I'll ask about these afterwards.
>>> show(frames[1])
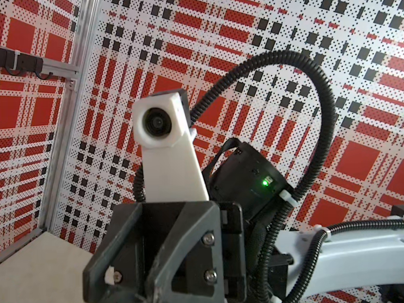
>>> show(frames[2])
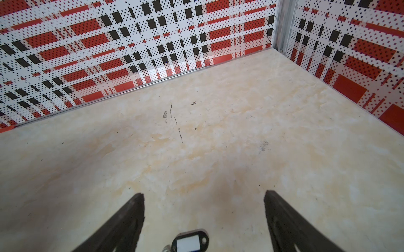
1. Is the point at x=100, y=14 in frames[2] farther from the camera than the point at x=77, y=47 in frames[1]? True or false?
false
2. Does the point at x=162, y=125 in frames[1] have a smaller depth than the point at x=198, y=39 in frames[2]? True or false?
true
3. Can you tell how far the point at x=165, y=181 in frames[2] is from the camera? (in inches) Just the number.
9.6
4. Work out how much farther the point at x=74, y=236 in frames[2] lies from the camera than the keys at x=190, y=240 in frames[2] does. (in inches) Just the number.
1.2
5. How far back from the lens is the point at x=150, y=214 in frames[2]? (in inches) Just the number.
8.4
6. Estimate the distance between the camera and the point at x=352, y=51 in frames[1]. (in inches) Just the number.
26.1
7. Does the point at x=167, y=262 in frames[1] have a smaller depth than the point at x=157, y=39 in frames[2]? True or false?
true
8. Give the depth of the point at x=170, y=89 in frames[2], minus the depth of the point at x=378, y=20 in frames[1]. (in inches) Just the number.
-9.3
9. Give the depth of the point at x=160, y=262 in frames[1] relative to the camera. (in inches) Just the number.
4.7
